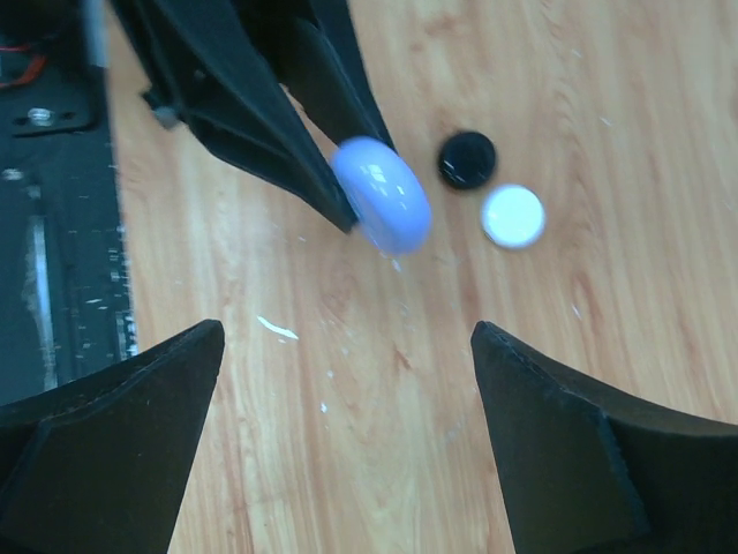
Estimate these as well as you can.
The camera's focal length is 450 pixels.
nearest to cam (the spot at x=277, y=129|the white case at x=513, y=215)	spot at x=277, y=129
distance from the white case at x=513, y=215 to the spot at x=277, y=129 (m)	0.243
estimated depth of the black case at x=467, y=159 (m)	0.353
